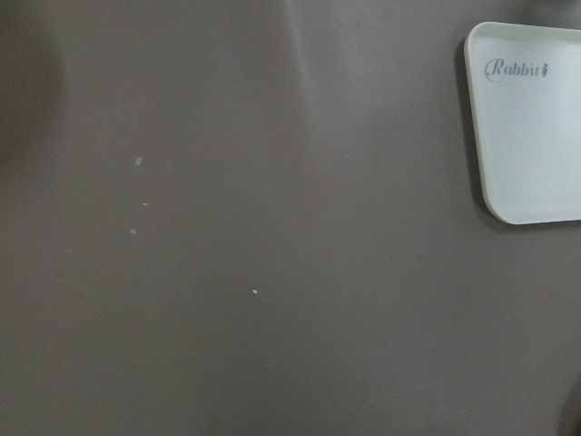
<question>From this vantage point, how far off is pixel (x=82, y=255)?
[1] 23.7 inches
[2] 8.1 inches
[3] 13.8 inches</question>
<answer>3</answer>
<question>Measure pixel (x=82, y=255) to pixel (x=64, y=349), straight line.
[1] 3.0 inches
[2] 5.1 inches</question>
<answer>1</answer>
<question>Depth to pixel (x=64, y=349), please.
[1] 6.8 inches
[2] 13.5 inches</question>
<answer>2</answer>
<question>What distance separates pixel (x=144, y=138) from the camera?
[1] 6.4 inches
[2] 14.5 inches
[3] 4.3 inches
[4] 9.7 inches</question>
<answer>2</answer>
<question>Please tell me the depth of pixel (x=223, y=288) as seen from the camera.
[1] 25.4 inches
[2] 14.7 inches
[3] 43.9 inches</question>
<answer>2</answer>
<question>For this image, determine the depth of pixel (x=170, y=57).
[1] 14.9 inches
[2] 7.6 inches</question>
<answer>1</answer>
